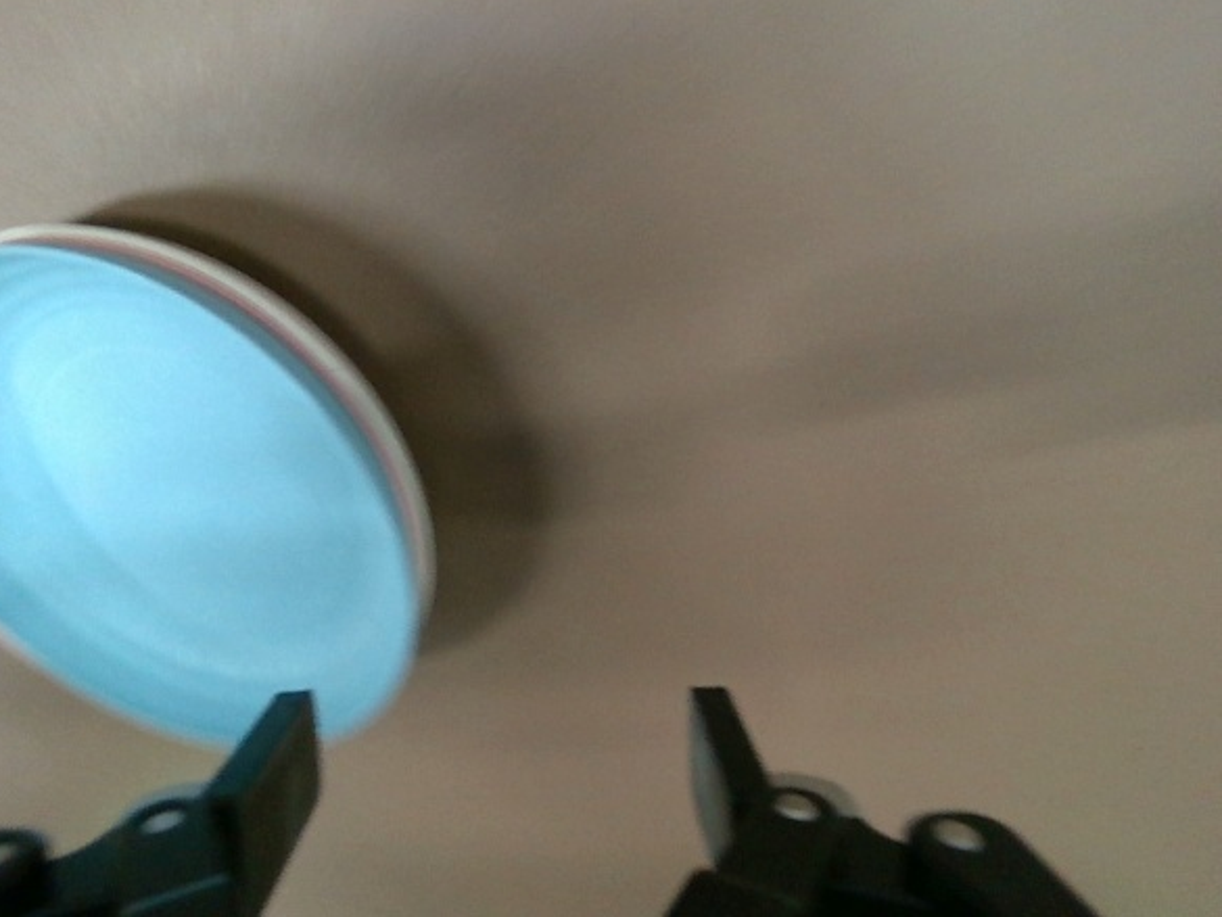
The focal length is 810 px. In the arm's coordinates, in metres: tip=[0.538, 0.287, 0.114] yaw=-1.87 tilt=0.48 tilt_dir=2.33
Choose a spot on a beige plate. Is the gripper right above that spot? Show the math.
Beige plate: at (368, 406)
Going straight down, the gripper lands at: (602, 446)
Offset right in the picture ≈ -0.068 m
Offset up in the picture ≈ 0.016 m
Picture right, in the arm's axes = (cos(yaw), sin(yaw)) = (cos(-1.87), sin(-1.87)) = (-0.295, -0.956)
Picture up, in the arm's axes = (-sin(yaw), cos(yaw)) = (0.956, -0.295)
Move = offset right * picture right + offset up * picture up = -0.068 * (-0.295, -0.956) + 0.016 * (0.956, -0.295) = (0.035, 0.060) m
New position = tip + move = (0.538, 0.287) + (0.035, 0.060) = (0.573, 0.347) m
Distance to move = sqrt(0.035^2 + 0.060^2) = 0.069 m
Lined up (within 0.02 m)? 0.069 >= 0.02, so no
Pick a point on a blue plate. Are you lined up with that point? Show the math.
Blue plate: at (136, 500)
Going straight down, the gripper lands at: (602, 446)
Offset right in the picture ≈ -0.163 m
Offset up in the picture ≈ -0.034 m
Picture right, in the arm's axes = (cos(yaw), sin(yaw)) = (cos(-1.87), sin(-1.87)) = (-0.295, -0.956)
Picture up, in the arm's axes = (-sin(yaw), cos(yaw)) = (0.956, -0.295)
Move = offset right * picture right + offset up * picture up = -0.163 * (-0.295, -0.956) + (-0.034) * (0.956, -0.295) = (0.016, 0.166) m
New position = tip + move = (0.538, 0.287) + (0.016, 0.166) = (0.554, 0.453) m
Distance to move = sqrt(0.016^2 + 0.166^2) = 0.167 m
Lined up (within 0.02 m)? 0.167 >= 0.02, so no
